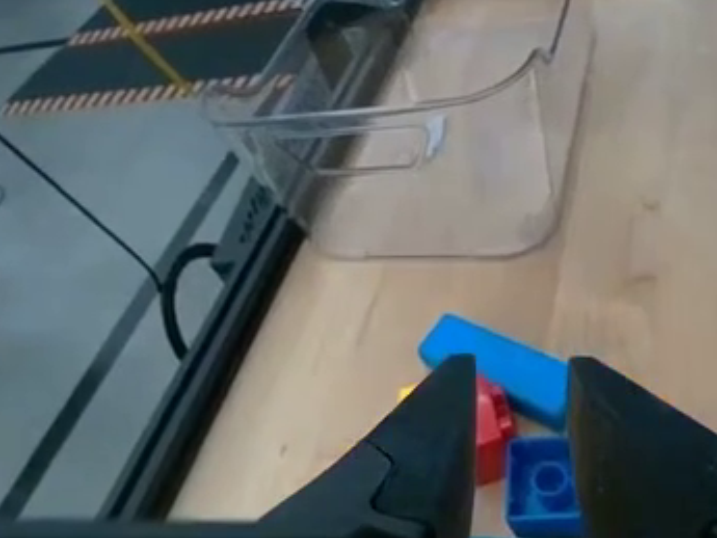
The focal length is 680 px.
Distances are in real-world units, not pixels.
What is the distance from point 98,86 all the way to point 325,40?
262.0cm

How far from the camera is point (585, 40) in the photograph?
42.3 centimetres

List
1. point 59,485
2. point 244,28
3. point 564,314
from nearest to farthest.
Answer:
point 564,314 → point 59,485 → point 244,28

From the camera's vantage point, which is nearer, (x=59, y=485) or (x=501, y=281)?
(x=501, y=281)

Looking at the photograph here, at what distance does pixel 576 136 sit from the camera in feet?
1.265

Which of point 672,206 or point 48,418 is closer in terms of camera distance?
point 672,206

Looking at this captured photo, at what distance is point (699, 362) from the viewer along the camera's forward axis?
0.866ft

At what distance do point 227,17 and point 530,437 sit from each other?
2.867 m

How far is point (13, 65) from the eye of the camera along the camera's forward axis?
3.378 m

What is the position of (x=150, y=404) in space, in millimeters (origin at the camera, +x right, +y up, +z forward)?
(-457, -304, 1593)

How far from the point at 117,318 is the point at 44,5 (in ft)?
8.770

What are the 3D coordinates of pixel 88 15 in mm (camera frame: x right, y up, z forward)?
(-1287, 1229, 3499)

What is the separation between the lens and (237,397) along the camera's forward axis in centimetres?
35.1

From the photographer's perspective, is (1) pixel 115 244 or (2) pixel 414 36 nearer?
(2) pixel 414 36

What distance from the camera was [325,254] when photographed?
15.71 inches

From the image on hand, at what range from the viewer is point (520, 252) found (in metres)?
0.343

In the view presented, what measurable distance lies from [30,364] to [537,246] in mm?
1789

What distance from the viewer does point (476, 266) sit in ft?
1.145

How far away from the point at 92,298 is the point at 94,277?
0.084 metres

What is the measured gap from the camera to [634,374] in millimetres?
273

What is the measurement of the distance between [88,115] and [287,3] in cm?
87.2

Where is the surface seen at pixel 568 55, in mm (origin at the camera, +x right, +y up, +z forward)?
(127, 130, 395)

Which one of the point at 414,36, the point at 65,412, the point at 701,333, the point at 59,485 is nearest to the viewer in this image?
the point at 701,333
